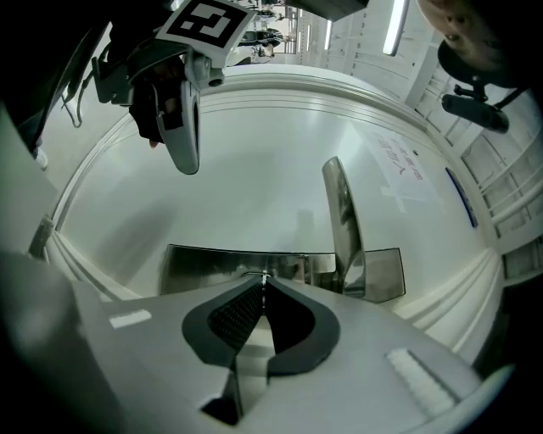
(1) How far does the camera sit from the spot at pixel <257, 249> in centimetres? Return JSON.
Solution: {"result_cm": 15.1}
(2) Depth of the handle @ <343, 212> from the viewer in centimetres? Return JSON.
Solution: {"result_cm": 9.9}
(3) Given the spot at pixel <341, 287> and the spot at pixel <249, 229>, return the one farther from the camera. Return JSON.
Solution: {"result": "spot at pixel <249, 229>"}
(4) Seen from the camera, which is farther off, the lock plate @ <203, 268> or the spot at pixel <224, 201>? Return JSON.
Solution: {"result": "spot at pixel <224, 201>"}
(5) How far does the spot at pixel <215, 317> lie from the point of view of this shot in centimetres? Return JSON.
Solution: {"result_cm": 5.5}
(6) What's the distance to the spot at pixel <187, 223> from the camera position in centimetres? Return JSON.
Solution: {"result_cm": 16.6}
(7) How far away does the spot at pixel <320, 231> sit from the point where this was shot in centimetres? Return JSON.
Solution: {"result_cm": 16.1}
